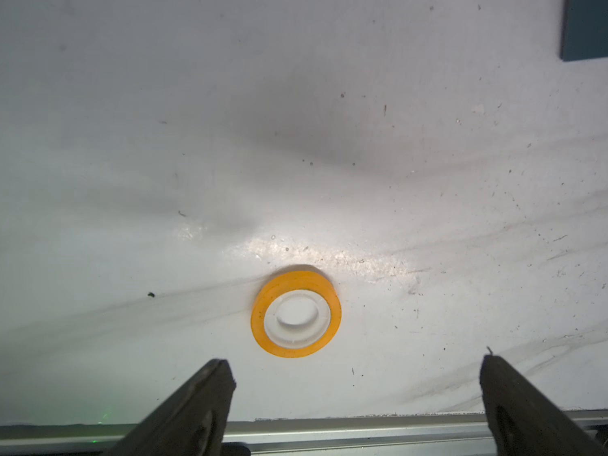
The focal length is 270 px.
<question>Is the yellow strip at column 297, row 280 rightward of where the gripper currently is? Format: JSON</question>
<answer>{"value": false}</answer>
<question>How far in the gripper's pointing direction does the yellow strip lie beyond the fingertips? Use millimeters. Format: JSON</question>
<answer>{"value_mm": 64}</answer>
